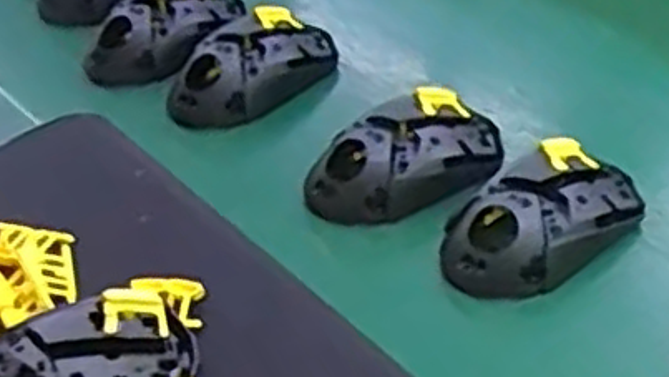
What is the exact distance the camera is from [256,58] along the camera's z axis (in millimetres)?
659

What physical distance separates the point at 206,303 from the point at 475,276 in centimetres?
13.5

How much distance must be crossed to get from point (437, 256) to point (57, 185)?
211 mm

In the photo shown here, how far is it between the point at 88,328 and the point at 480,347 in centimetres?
19.2

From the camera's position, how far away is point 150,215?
0.570 meters

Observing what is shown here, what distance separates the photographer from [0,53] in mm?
758

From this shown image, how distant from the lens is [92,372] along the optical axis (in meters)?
0.460

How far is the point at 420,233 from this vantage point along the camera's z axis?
0.567 m

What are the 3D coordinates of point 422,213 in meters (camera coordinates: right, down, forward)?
(0.049, 0.014, 0.577)

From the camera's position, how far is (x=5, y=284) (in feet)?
1.710

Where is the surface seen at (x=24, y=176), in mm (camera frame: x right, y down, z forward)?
(-175, -7, 593)

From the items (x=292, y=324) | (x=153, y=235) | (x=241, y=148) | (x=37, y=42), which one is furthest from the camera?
(x=37, y=42)

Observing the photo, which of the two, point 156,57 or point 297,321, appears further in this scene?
point 156,57

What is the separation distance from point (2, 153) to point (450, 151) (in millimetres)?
266

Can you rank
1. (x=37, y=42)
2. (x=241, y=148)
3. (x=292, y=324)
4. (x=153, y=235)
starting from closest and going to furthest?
(x=292, y=324) < (x=153, y=235) < (x=241, y=148) < (x=37, y=42)

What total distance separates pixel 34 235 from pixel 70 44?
0.216 m

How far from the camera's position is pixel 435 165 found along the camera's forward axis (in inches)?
22.79

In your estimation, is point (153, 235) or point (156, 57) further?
point (156, 57)

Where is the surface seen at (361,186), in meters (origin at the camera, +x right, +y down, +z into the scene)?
(0.015, -0.001, 0.573)

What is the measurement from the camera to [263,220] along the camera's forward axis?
1.934ft

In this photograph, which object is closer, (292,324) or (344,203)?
(292,324)

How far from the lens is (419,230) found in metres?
0.570

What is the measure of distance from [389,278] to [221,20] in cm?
23.5
